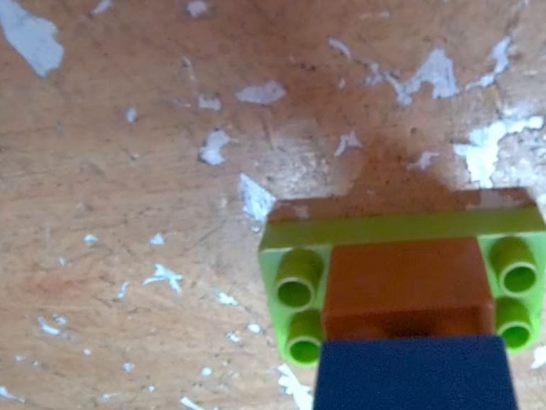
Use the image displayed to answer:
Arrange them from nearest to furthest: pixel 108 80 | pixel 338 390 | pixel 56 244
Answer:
pixel 338 390 → pixel 108 80 → pixel 56 244

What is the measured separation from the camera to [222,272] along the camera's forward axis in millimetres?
124

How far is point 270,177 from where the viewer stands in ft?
0.356

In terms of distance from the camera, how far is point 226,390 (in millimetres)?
146

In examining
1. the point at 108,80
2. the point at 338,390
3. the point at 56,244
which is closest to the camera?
the point at 338,390

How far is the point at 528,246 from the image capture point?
0.308 feet

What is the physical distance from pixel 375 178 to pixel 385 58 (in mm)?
25

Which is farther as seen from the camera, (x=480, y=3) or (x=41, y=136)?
(x=41, y=136)

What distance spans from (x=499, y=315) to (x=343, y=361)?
42mm

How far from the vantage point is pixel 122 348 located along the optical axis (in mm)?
143

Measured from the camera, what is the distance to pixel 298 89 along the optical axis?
97 mm

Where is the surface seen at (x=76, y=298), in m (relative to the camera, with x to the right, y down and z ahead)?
(-0.044, 0.020, 0.136)

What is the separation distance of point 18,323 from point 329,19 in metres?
0.107

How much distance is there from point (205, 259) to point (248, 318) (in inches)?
0.77

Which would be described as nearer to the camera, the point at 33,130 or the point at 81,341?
the point at 33,130

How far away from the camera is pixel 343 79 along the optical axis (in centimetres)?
9.4

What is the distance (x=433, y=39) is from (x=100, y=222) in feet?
0.271

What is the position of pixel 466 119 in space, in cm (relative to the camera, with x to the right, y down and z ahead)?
(4.0, -1.7, 9.3)

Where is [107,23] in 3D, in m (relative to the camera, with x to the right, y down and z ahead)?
(-0.029, -0.032, 0.099)

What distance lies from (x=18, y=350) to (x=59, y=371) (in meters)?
0.011

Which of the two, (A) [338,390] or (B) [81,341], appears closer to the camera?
(A) [338,390]

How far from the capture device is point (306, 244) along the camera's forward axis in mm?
106

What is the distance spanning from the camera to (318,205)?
0.361 feet
